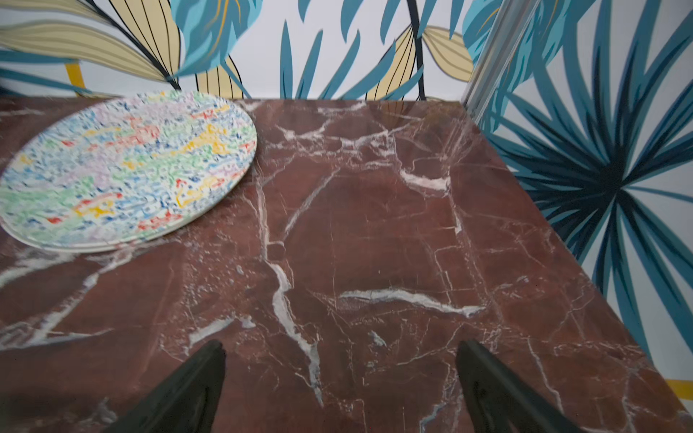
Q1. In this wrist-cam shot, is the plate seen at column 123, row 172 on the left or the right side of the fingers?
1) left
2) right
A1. 1

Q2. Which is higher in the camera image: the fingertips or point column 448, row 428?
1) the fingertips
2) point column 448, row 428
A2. 1

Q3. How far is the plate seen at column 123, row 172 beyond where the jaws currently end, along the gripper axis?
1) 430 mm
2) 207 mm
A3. 2

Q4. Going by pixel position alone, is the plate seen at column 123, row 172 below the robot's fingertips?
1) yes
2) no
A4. 2

